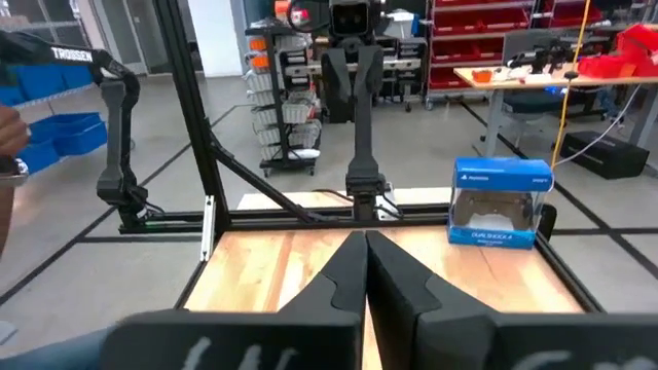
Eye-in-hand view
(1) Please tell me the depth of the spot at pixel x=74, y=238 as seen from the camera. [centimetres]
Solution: Roughly 233.0 cm
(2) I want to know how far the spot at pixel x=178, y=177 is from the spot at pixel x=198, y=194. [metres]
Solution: Roughly 0.482 m
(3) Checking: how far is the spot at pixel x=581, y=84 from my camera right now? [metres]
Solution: Roughly 2.205 m
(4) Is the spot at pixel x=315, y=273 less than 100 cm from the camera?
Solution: Yes
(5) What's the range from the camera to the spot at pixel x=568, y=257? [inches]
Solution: Roughly 68.8 in
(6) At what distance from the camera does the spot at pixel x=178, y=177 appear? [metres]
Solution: Roughly 3.007 m
